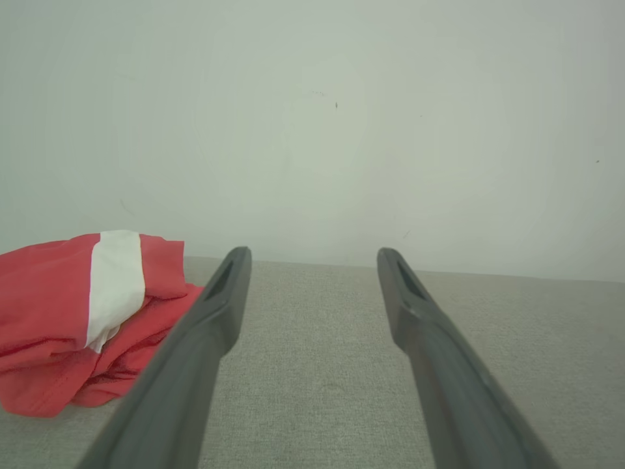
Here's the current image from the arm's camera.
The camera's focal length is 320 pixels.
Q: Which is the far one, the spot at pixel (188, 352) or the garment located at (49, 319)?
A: the garment located at (49, 319)
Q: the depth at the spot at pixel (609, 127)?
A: 638 mm
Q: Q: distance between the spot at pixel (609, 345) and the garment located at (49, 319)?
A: 559 mm
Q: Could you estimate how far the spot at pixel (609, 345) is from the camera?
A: 372 mm
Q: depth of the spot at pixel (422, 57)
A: 565 mm
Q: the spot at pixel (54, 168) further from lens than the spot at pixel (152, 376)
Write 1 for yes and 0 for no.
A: 1
